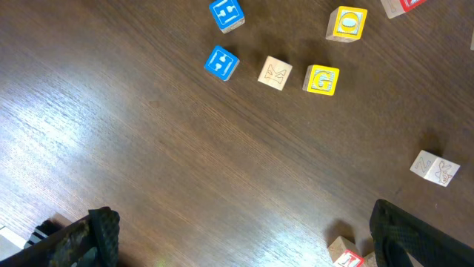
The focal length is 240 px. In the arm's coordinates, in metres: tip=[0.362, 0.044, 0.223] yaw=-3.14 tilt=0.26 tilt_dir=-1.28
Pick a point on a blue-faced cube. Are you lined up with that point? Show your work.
Blue-faced cube: pixel (223, 61)
Where the gripper would land: (250, 122)
Offset right in the picture ~ -0.032 m
Offset up in the picture ~ 0.076 m
Picture right, in the arm's axes = (cos(yaw), sin(yaw)) = (cos(-3.14), sin(-3.14)) = (-1.000, -0.002)
Picture up, in the arm's axes = (-sin(yaw), cos(yaw)) = (0.002, -1.000)
Move = offset right * picture right + offset up * picture up = -0.032 * (-1.000, -0.002) + 0.076 * (0.002, -1.000) = (0.032, -0.076) m
New position = tip + move = (0.362, 0.044) + (0.032, -0.076) = (0.394, -0.032) m
Length of the move = sqrt(0.032**2 + (-0.076)**2) = 0.082 m
Lined up (within 0.02 m)? 0.082 >= 0.02, so no
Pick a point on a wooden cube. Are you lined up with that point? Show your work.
Wooden cube: pixel (277, 70)
Where the gripper would land: (250, 122)
Offset right in the picture ~ 0.031 m
Offset up in the picture ~ 0.067 m
Picture right, in the arm's axes = (cos(yaw), sin(yaw)) = (cos(-3.14), sin(-3.14)) = (-1.000, -0.002)
Picture up, in the arm's axes = (-sin(yaw), cos(yaw)) = (0.002, -1.000)
Move = offset right * picture right + offset up * picture up = 0.031 * (-1.000, -0.002) + 0.067 * (0.002, -1.000) = (-0.031, -0.067) m
New position = tip + move = (0.362, 0.044) + (-0.031, -0.067) = (0.331, -0.023) m
Length of the move = sqrt((-0.031)**2 + (-0.067)**2) = 0.074 m
Lined up (within 0.02 m)? 0.074 >= 0.02, so no
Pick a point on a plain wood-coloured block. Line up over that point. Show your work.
Plain wood-coloured block: pixel (432, 167)
Where the gripper would land: (250, 122)
Offset right in the picture ~ 0.223 m
Offset up in the picture ~ -0.044 m
Picture right, in the arm's axes = (cos(yaw), sin(yaw)) = (cos(-3.14), sin(-3.14)) = (-1.000, -0.002)
Picture up, in the arm's axes = (-sin(yaw), cos(yaw)) = (0.002, -1.000)
Move = offset right * picture right + offset up * picture up = 0.223 * (-1.000, -0.002) + (-0.044) * (0.002, -1.000) = (-0.223, 0.044) m
New position = tip + move = (0.362, 0.044) + (-0.223, 0.044) = (0.139, 0.088) m
Length of the move = sqrt((-0.223)**2 + 0.044**2) = 0.227 m
Lined up to begin with (within 0.02 m)? 0.227 >= 0.02, so no
